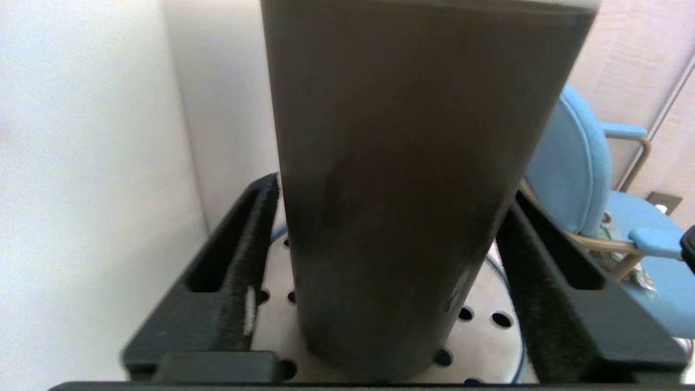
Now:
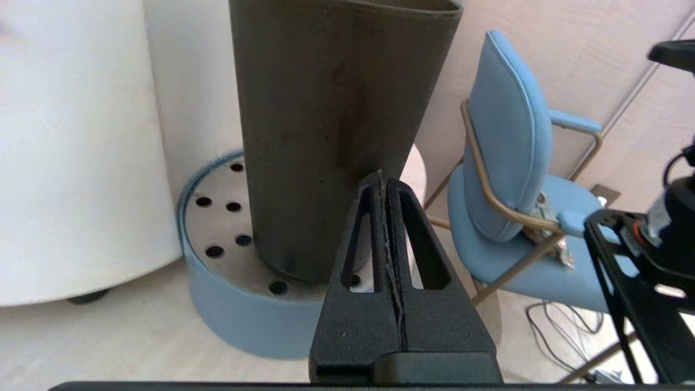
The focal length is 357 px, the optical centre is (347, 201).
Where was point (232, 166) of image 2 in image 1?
[283, 242]
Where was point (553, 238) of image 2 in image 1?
[628, 260]
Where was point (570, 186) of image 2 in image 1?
[627, 198]
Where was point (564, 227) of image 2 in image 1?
[641, 247]
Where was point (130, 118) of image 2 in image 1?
[161, 213]
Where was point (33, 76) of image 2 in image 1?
[34, 182]
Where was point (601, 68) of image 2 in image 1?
[633, 70]
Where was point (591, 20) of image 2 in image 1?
[613, 25]
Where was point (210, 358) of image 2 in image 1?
out of view
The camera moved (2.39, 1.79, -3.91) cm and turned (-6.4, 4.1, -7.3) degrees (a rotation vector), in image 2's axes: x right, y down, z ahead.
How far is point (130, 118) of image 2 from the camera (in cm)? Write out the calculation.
In image 1: (161, 213)
Lens distortion: small
With the camera's turn undone = (161, 213) rotated by (6.4, -4.1, 7.3) degrees = (128, 146)
Disparity in y = 146 − 118 = 28 px
Pixels from centre = 146 − 201 = -55 px
Depth = (focal length × move down − pixels from centre × move ahead) ÷ disparity = (357 × 1.79 − (-55) × (-3.91)) ÷ 28 = (639.03 − 215.05) ÷ 28 = 423.98 ÷ 28 = 15.1 cm
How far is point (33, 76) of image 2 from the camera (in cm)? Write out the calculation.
In image 1: (34, 182)
Lens distortion: small
With the camera's turn undone = (34, 182) rotated by (6.4, -4.1, 7.3) degrees = (-13, 94)
Disparity in x = -13 − 33 = -46 px
Pixels from centre = -13 − 347 = -360 px
Depth = (focal length × move right − pixels from centre × move ahead) ÷ disparity = (357 × 2.39 − (-360) × (-3.91)) ÷ (-46) = (853.23 − 1407.6) ÷ (-46) = -554.37 ÷ (-46) = 12.1 cm
